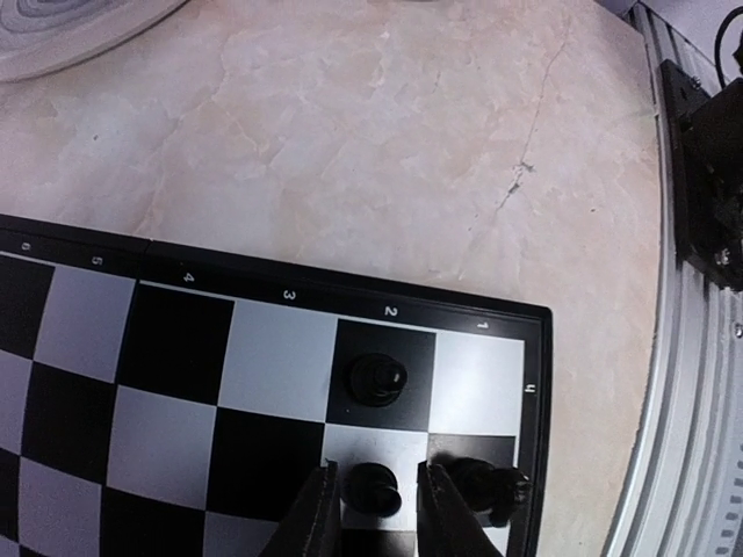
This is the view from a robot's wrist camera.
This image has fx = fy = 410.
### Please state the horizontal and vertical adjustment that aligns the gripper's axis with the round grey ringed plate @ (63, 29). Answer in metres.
left: 0.154 and up: 0.139

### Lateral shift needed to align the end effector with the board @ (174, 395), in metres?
left: 0.058

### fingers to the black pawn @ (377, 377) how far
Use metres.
0.031

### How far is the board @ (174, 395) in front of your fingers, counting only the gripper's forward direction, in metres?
0.018

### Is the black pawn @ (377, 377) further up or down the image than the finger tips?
up

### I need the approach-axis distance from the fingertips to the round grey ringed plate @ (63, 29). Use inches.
4.5

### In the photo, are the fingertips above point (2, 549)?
yes

